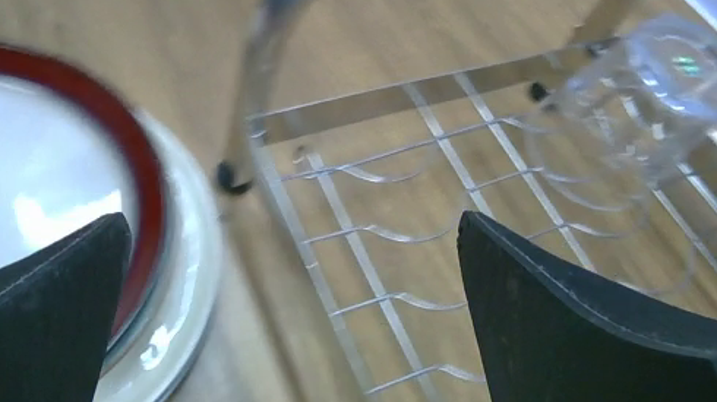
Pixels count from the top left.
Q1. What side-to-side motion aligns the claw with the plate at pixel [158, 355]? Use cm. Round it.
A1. 7 centimetres to the left

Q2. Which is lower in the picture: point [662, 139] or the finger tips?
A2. the finger tips

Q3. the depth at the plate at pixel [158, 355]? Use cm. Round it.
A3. approx. 26 centimetres

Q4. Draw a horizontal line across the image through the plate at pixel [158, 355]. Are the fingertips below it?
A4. no

